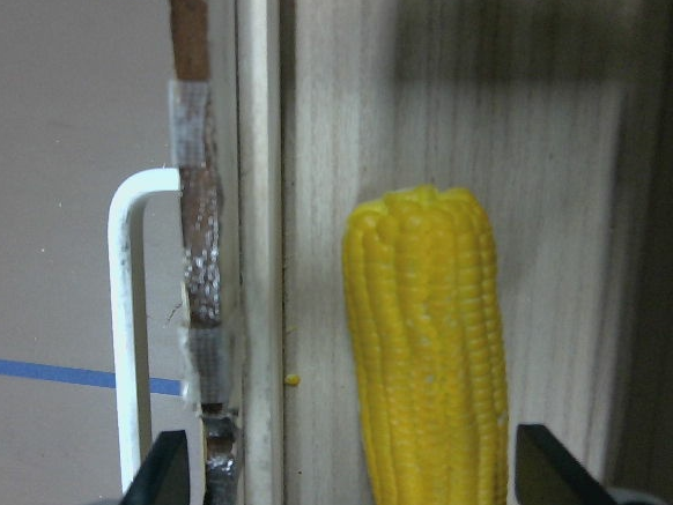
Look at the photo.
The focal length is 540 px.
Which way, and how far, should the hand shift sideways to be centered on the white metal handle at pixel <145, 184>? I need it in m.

Estimate: 0.064 metres to the left.

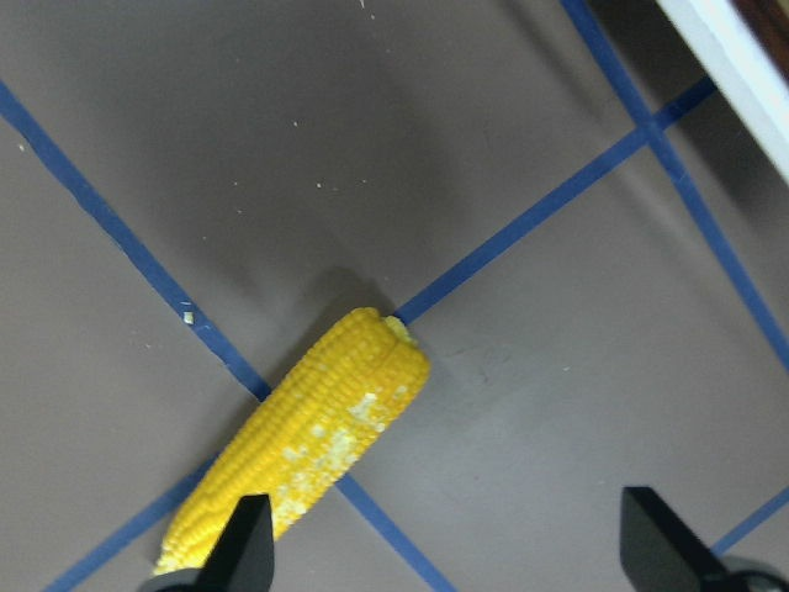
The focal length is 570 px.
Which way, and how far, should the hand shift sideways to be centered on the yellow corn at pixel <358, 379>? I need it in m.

Estimate: 0.031 metres to the left.

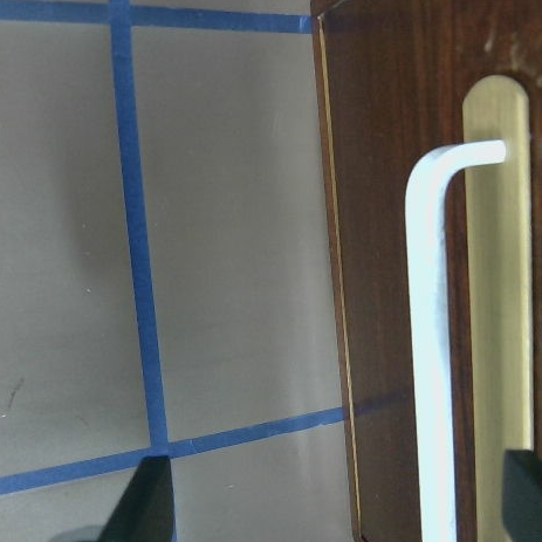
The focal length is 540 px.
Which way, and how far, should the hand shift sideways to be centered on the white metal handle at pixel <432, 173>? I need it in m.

Estimate: 0.032 metres to the right.

